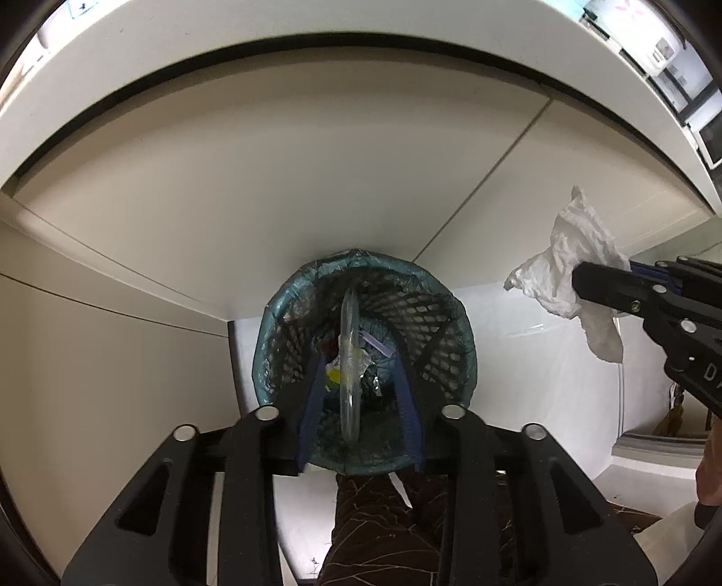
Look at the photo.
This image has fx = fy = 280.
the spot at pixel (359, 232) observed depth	0.31 m.
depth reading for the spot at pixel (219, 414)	0.54 m.
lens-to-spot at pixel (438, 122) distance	0.15 m.
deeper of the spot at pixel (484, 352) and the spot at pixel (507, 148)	The spot at pixel (484, 352).
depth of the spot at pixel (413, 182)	0.22 m.
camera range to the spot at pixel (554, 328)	0.85 m.
